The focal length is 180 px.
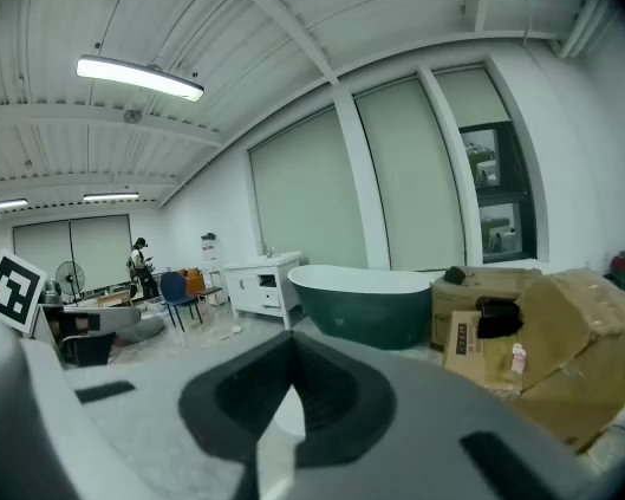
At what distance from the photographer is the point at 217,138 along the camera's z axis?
2208mm

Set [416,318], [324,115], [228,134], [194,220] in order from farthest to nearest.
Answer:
[194,220] → [228,134] → [324,115] → [416,318]

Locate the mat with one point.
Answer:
(287, 414)

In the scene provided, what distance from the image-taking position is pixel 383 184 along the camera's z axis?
178.5 centimetres

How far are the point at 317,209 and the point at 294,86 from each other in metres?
1.518

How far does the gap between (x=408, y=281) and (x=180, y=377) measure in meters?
2.160

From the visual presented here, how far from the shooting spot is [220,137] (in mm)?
2243

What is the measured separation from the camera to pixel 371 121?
1698mm

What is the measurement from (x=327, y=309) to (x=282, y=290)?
0.681 meters

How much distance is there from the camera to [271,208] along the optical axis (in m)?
2.490

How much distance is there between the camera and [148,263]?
3.494 metres

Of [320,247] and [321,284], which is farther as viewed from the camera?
[320,247]

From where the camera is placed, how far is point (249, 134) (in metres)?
2.292

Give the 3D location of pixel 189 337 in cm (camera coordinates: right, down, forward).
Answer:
(-152.4, 111.7, 182.5)

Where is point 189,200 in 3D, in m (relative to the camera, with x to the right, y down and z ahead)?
(-2.714, -1.109, 3.370)

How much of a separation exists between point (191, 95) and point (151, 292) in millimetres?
3936

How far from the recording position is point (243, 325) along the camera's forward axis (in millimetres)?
2105

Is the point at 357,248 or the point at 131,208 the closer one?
the point at 357,248
